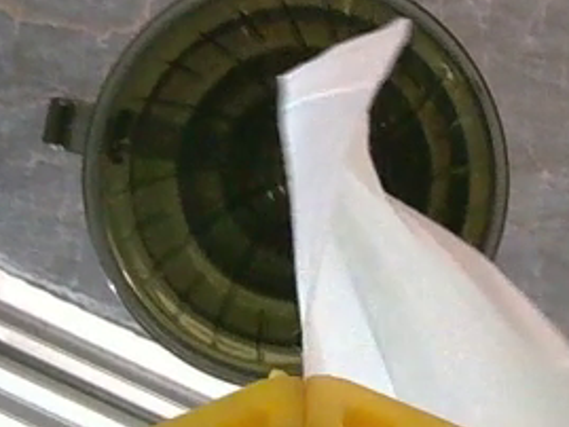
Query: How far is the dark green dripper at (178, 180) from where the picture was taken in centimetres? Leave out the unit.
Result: 24.1
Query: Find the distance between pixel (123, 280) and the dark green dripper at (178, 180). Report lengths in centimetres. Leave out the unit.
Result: 3.8
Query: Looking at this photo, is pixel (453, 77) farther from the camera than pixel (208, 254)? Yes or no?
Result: No.
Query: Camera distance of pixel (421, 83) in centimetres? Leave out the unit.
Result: 21.0
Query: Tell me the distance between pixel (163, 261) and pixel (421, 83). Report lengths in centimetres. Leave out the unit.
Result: 8.3
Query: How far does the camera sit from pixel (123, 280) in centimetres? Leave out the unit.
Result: 21.6
